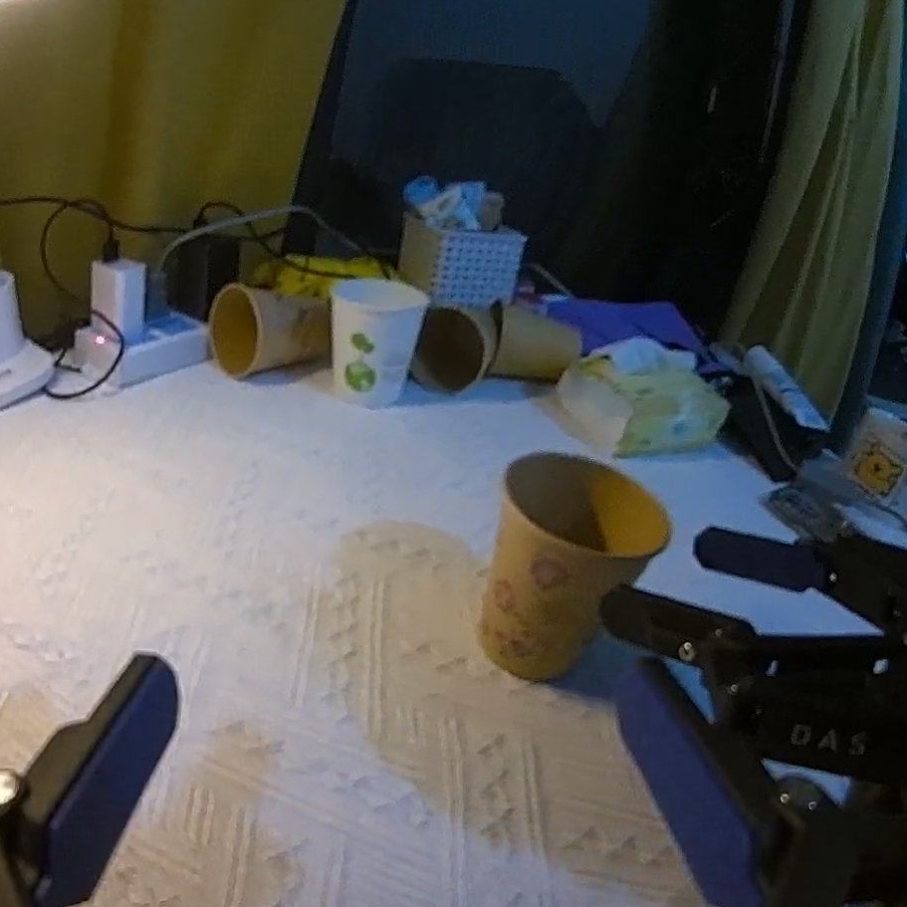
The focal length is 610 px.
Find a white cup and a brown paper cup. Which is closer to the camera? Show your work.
White cup: pixel (377, 319), depth ~ 40.4 cm
Brown paper cup: pixel (598, 512), depth ~ 26.7 cm
Depths: 26.7 < 40.4
Closer to the camera: brown paper cup
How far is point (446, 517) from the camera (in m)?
0.352
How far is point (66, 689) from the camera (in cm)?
20.8
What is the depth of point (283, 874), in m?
0.171
